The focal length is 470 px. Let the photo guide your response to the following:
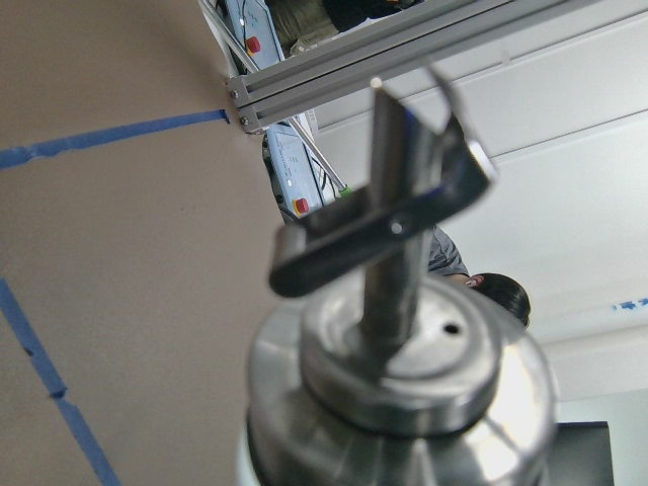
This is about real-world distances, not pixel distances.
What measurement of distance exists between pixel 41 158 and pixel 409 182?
25.3cm

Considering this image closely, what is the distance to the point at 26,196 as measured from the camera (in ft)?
0.877

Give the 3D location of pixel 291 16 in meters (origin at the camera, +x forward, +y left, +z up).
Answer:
(1.461, 0.107, 0.702)

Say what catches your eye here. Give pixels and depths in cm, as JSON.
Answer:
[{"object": "metal cap", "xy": [405, 385], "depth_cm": 13.3}]

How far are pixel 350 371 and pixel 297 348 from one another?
26 millimetres

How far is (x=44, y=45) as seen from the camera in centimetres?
31.0

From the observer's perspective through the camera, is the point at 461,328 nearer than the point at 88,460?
Yes

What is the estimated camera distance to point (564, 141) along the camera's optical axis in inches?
90.17

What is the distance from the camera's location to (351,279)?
0.550 feet

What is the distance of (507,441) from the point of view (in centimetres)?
13.2

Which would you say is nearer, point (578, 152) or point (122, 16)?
point (122, 16)

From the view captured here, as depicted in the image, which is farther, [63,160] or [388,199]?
[63,160]

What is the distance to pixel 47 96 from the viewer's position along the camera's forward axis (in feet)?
0.987

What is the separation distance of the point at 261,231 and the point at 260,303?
0.094 m

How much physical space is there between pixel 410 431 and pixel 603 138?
8.402ft

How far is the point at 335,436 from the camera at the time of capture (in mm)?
135

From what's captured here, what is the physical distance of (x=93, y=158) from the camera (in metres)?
0.325

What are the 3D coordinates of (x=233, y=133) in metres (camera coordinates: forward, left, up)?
(0.548, 0.108, 0.127)
